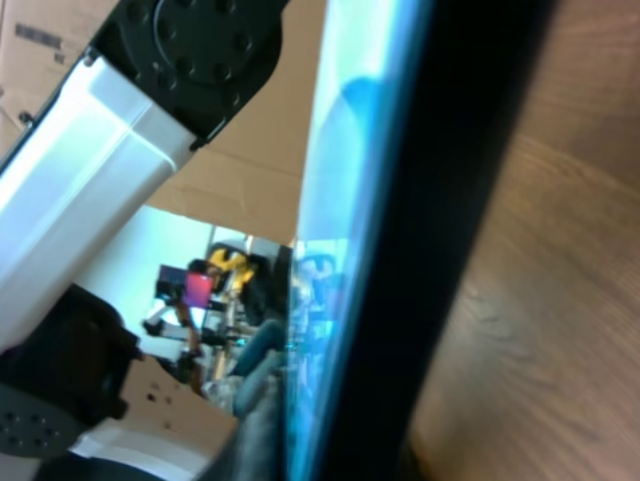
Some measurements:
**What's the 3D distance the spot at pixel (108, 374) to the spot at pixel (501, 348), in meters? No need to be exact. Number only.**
0.33

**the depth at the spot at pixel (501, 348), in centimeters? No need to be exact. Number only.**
40

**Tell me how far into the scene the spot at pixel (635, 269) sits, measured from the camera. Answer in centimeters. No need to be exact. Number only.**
30

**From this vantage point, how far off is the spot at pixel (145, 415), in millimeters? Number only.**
314

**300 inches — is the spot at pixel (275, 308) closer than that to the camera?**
yes

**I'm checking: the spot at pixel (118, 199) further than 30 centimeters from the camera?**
no

